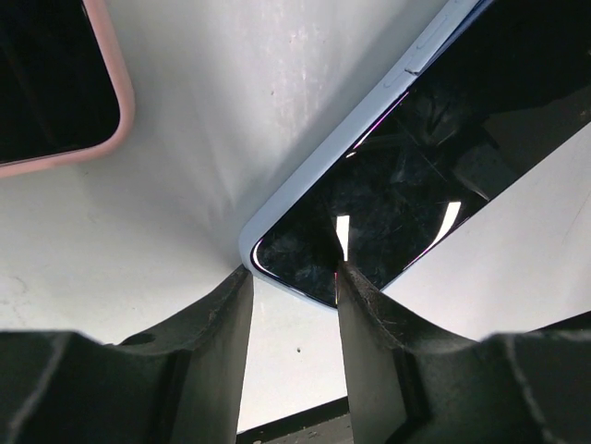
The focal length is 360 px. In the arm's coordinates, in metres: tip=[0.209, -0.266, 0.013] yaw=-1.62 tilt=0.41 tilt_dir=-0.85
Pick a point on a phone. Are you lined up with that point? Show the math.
Phone: at (434, 143)
Going straight down, the gripper lands at: (294, 267)
Gap right in the picture ≈ 0.052 m
Gap up in the picture ≈ 0.050 m
Picture right, in the arm's axes = (cos(yaw), sin(yaw)) = (cos(-1.62), sin(-1.62)) = (-0.049, -0.999)
Picture up, in the arm's axes = (-sin(yaw), cos(yaw)) = (0.999, -0.049)
Move = gap right × picture right + gap up × picture up = 0.052 × (-0.049, -0.999) + 0.050 × (0.999, -0.049) = (0.047, -0.054) m
Target = tip + move = (0.209, -0.266) + (0.047, -0.054) = (0.256, -0.320) m
Length of the move = √(0.047² + (-0.054)²) = 0.072 m
Lined up (within 0.02 m)? 0.072 ≥ 0.02, so no
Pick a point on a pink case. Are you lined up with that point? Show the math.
Pink case: at (97, 150)
Going straight down, the gripper lands at: (294, 267)
Gap right in the picture ≈ -0.055 m
Gap up in the picture ≈ 0.062 m
Picture right, in the arm's axes = (cos(yaw), sin(yaw)) = (cos(-1.62), sin(-1.62)) = (-0.049, -0.999)
Picture up, in the arm's axes = (-sin(yaw), cos(yaw)) = (0.999, -0.049)
Move = gap right × picture right + gap up × picture up = -0.055 × (-0.049, -0.999) + 0.062 × (0.999, -0.049) = (0.065, 0.052) m
Target = tip + move = (0.209, -0.266) + (0.065, 0.052) = (0.274, -0.214) m
Length of the move = √(0.065² + 0.052²) = 0.083 m
Lined up (within 0.02 m)? 0.083 ≥ 0.02, so no
